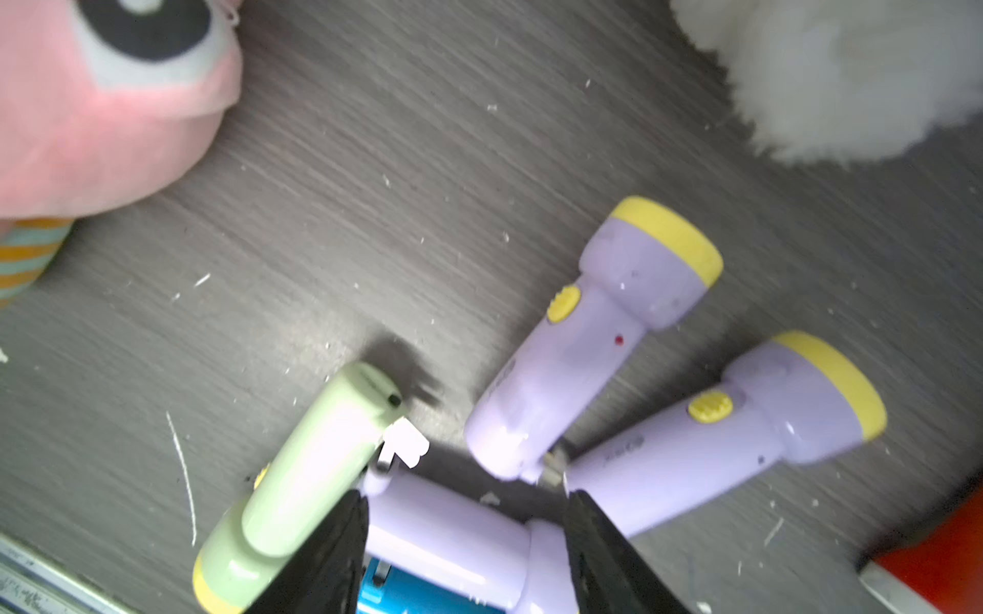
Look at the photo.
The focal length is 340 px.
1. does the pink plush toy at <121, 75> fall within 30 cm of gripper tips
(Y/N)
Y
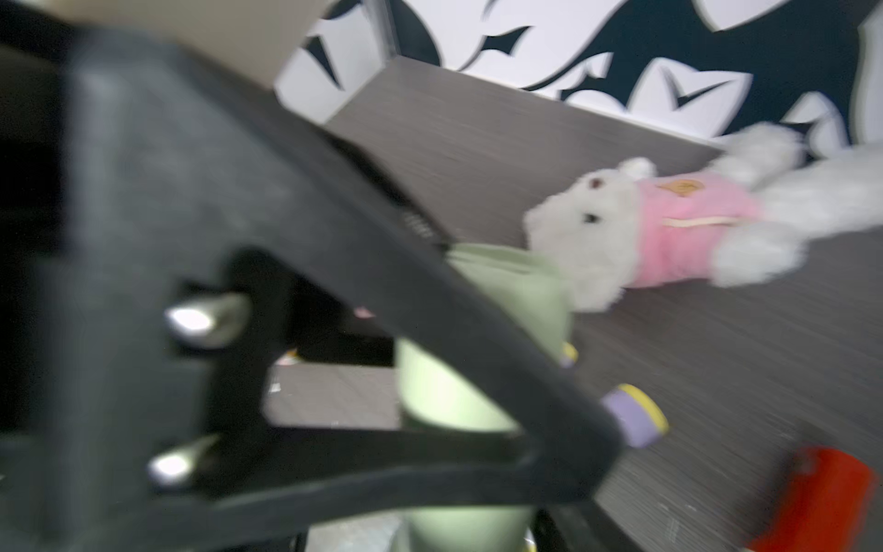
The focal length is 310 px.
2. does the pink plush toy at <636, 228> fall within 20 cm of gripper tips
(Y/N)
N
